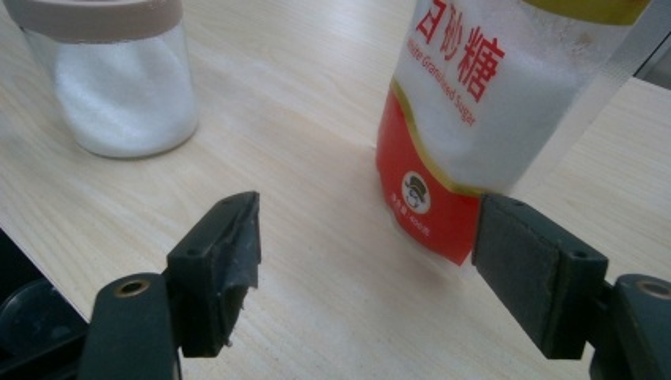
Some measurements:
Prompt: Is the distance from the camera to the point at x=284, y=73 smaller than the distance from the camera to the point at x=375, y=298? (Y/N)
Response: N

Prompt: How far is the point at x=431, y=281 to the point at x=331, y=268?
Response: 2.2 in

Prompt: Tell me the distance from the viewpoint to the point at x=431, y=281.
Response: 7.5 in

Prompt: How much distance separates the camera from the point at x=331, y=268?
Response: 7.3 in

